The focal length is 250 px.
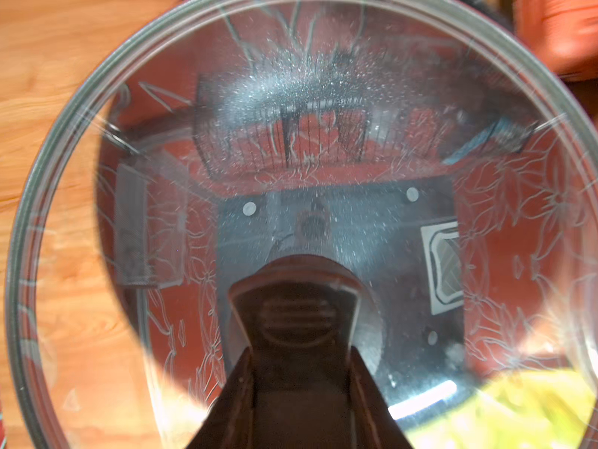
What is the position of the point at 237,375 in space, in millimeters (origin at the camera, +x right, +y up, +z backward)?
(-19, -44, -81)

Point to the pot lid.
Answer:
[326, 136]

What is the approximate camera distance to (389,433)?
0.062 m

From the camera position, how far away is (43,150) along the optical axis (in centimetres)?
13.7

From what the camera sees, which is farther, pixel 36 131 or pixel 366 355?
pixel 36 131

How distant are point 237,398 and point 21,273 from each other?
0.467 ft

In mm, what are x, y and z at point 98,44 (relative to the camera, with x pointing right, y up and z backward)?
(-212, 178, -261)

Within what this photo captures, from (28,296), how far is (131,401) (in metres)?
0.209

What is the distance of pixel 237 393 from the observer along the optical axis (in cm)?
7.5

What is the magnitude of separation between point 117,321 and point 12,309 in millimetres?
164

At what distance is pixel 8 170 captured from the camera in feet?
0.906

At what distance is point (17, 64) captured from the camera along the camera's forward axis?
26.9 cm

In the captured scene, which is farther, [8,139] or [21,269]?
[8,139]

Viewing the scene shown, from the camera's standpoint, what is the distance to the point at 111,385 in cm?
28.1

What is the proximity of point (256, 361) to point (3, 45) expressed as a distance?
424mm

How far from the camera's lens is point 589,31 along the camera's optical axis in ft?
0.564

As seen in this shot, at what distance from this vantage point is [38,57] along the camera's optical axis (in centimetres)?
26.7

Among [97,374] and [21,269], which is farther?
[97,374]
